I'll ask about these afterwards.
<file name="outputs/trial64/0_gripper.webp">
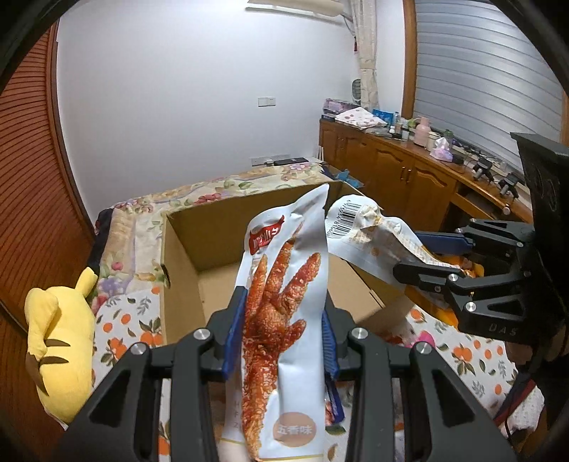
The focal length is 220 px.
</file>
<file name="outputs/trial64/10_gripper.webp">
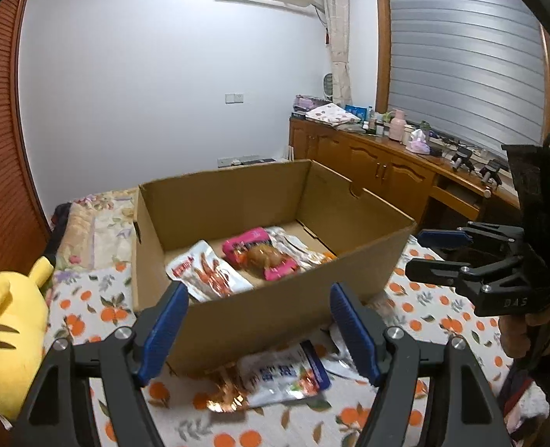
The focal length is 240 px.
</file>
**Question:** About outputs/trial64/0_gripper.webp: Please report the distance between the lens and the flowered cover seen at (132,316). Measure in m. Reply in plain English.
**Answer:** Somewhere near 0.279 m.

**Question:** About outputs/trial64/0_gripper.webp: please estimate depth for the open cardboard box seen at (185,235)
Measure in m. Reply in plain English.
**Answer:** It's about 0.315 m away.

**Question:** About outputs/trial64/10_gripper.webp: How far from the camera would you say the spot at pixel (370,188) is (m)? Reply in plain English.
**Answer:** The camera is 1.616 m from the spot at pixel (370,188).

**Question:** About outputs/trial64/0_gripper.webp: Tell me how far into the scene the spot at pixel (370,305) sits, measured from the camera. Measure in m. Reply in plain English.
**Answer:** About 0.311 m.

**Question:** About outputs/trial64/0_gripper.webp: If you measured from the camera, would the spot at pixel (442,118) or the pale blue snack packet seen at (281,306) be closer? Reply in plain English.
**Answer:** The pale blue snack packet seen at (281,306) is the nearer one.

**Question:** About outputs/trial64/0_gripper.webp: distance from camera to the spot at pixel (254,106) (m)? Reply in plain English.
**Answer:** The camera is 1.741 m from the spot at pixel (254,106).

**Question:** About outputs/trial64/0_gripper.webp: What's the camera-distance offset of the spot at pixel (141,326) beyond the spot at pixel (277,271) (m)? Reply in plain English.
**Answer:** Around 0.157 m deeper.

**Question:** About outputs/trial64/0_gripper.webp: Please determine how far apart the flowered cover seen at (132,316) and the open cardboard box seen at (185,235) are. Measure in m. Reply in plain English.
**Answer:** 0.170 m or so.

